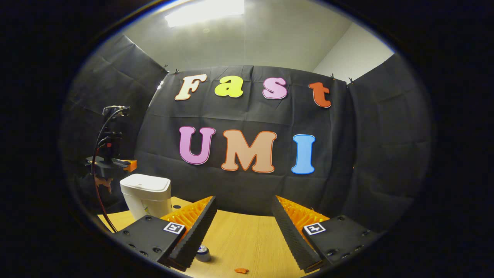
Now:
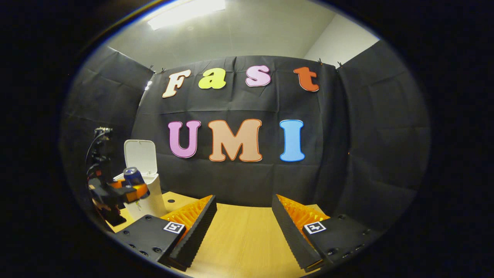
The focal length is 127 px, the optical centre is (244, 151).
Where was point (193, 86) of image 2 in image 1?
[209, 92]
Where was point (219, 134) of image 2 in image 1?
[234, 143]
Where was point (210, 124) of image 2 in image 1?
[225, 133]
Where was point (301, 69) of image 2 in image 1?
[315, 84]
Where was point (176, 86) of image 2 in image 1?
[191, 90]
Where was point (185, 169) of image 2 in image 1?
[194, 176]
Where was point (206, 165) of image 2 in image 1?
[217, 173]
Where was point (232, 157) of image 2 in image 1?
[245, 167]
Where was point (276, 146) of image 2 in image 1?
[289, 159]
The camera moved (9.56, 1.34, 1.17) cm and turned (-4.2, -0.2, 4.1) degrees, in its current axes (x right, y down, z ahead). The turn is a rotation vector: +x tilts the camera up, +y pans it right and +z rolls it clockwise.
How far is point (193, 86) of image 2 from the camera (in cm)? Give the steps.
In image 1: (209, 92)
Lens distortion: too large to triangulate
Depth by eye ≈ 90.8 cm
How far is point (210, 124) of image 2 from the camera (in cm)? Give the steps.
In image 1: (225, 133)
Lens distortion: small
Without the rotation = (225, 133) rotated by (4.2, 0.2, -4.1) degrees = (224, 125)
Parallax in x = 224 − 210 = 14 px
Pixels from centre = 224 − 244 = -20 px
Depth = (focal length × move right − pixels from centre × move ahead) / parallax = (127 × 9.56 − (-20) × 1.17) / 14 = (1214.12 − (-23.4)) / 14 = 1237.52 / 14 = 88.4 cm
